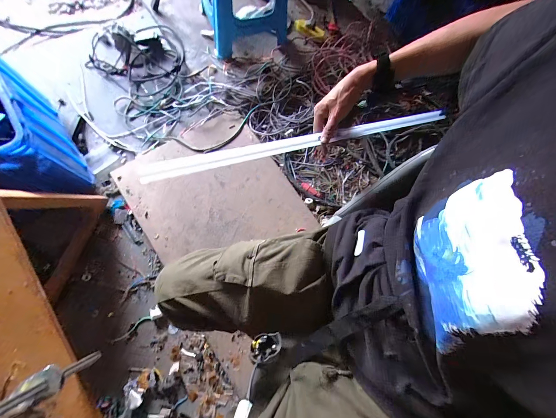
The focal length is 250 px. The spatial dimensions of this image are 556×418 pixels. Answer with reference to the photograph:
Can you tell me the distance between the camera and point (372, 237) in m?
0.44

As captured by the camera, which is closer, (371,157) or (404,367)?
(404,367)

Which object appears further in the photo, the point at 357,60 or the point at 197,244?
the point at 357,60

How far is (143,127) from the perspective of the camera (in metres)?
1.15

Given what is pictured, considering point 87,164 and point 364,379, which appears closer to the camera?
point 364,379

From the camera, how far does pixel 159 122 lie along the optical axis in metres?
1.17

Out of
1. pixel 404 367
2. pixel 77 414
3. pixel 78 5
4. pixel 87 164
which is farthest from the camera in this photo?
pixel 78 5

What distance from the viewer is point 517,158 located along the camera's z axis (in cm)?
23.2

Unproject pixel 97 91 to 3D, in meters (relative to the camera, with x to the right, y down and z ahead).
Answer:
(-0.857, -0.557, 1.197)

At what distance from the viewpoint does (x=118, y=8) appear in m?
1.42

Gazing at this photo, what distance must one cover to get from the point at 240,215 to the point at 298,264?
620mm

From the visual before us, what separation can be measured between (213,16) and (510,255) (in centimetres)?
148.1

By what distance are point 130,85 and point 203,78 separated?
13.61 inches

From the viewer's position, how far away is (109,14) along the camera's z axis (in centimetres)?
142.3

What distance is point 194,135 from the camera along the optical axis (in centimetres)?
111.4

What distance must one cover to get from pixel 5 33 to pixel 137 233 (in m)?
1.34

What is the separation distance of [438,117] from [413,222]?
534 millimetres

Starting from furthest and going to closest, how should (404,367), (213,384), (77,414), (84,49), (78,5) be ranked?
(78,5)
(84,49)
(213,384)
(404,367)
(77,414)

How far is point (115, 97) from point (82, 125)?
0.647ft

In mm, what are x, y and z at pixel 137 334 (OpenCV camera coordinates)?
(-507, 453, 908)

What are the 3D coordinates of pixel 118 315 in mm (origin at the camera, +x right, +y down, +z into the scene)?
(-580, 388, 917)

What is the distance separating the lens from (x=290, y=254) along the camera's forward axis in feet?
1.56

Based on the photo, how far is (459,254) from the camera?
267 millimetres
